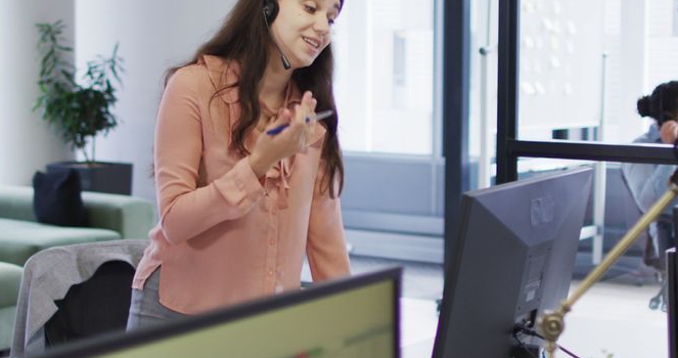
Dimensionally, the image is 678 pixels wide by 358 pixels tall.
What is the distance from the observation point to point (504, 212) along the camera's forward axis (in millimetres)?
1742

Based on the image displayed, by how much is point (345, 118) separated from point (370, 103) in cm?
22

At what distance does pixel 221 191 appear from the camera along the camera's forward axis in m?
1.94

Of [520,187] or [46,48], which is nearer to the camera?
[520,187]

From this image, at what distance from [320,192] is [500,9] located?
83 centimetres

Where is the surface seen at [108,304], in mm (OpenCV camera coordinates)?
(-551, 301, 2645)

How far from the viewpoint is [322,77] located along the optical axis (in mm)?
2267

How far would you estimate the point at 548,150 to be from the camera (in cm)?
265

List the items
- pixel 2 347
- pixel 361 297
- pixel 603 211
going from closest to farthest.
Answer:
pixel 361 297 → pixel 2 347 → pixel 603 211

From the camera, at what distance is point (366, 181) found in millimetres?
7426

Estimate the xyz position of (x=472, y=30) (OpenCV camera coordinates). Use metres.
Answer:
(0.72, -0.80, 5.80)

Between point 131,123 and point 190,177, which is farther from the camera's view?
point 131,123

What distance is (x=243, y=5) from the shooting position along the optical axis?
2.14 metres

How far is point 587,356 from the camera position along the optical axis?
2.31 meters

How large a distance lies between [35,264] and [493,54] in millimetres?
3220

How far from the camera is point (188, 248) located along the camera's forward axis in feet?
6.81

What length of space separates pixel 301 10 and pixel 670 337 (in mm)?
916

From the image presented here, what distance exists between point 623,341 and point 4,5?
497 centimetres

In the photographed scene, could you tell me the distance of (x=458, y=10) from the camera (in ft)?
18.7

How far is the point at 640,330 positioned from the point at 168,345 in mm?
1884

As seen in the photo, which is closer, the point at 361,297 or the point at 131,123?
the point at 361,297

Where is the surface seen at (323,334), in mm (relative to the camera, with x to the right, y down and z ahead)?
(-15, 150, 1051)

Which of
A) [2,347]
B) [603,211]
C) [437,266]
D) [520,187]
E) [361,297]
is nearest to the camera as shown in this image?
[361,297]
